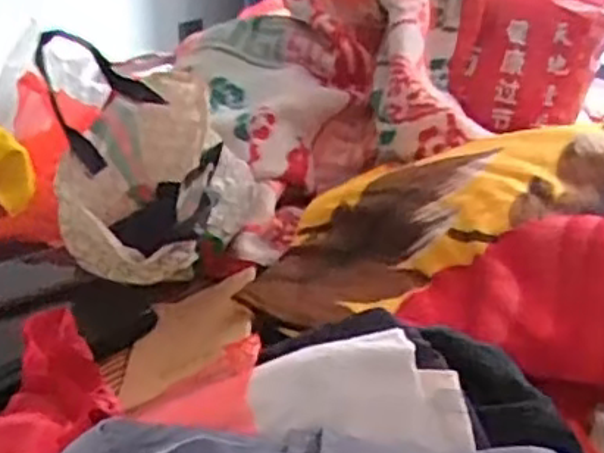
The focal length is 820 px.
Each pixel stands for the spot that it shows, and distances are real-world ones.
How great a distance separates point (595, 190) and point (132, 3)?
6.622 ft

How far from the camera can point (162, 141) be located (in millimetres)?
974

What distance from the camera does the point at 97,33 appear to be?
2.818 m

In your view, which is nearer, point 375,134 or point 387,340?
point 387,340

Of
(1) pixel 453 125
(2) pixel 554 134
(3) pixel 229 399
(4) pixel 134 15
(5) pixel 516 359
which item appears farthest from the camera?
(4) pixel 134 15

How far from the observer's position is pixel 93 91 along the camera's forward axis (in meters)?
1.173

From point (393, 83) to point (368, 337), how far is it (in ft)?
1.787

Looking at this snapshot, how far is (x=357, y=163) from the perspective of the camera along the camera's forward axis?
114.2cm

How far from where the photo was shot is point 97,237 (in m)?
0.842

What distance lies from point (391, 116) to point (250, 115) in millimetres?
184

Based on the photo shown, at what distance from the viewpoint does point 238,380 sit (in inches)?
22.99

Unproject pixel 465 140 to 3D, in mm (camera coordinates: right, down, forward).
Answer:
(206, -108, 1042)

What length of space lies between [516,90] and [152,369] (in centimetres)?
71.5

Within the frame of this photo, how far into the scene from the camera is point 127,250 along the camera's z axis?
86.2 cm

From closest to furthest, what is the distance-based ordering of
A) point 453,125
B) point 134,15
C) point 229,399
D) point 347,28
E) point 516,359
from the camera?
point 229,399 → point 516,359 → point 453,125 → point 347,28 → point 134,15

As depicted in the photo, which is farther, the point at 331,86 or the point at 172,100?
the point at 331,86

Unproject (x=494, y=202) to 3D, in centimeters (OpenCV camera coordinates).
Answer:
(19.7, -2.5, 84.5)

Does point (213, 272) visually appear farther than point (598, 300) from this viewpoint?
Yes

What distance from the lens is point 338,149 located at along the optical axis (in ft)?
3.664

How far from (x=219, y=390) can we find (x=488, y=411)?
8.06 inches

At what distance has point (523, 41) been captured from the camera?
1187 mm

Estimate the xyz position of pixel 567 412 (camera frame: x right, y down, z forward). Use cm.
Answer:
(23.0, 16.1, 70.5)

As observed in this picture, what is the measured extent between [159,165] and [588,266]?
1.680 feet
